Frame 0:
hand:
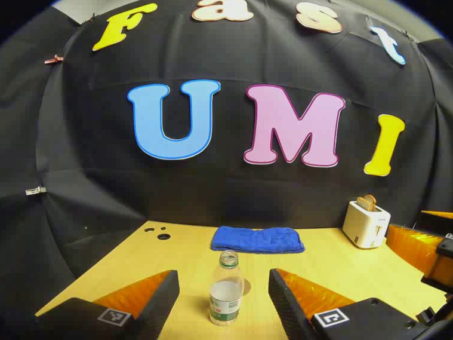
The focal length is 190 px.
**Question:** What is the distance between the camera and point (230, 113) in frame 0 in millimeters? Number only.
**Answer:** 573

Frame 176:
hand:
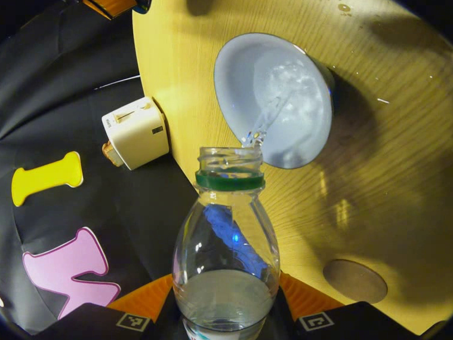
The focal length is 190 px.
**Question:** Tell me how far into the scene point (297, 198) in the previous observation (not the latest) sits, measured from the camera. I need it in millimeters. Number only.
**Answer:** 670

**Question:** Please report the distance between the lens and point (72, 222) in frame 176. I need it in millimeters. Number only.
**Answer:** 362

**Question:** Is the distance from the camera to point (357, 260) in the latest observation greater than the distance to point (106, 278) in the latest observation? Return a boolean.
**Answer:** false

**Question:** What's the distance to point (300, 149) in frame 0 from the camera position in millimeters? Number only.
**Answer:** 603

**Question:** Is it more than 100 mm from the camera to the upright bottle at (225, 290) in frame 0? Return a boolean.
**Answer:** true

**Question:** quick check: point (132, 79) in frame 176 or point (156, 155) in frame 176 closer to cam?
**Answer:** point (156, 155) in frame 176

